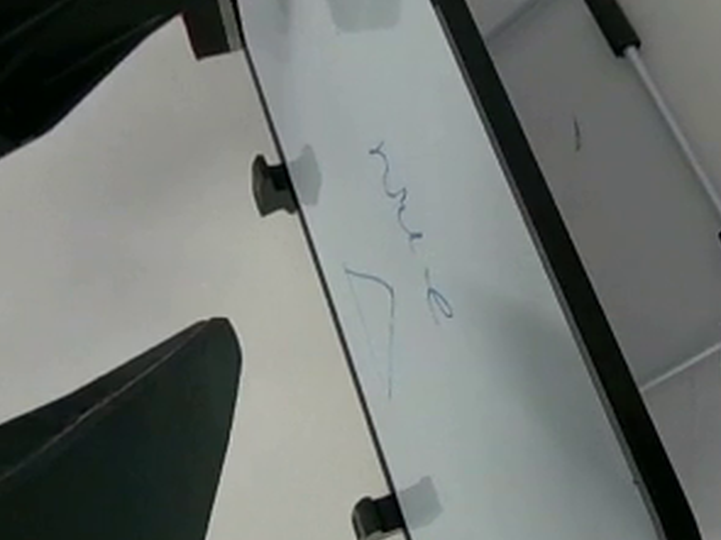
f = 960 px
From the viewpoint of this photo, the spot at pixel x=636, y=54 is 32.3 cm away.
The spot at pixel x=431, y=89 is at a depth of 20.3 cm.
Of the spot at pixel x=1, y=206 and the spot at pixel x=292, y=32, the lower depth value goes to the spot at pixel x=292, y=32.
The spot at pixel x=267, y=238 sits 44.9 cm from the camera.
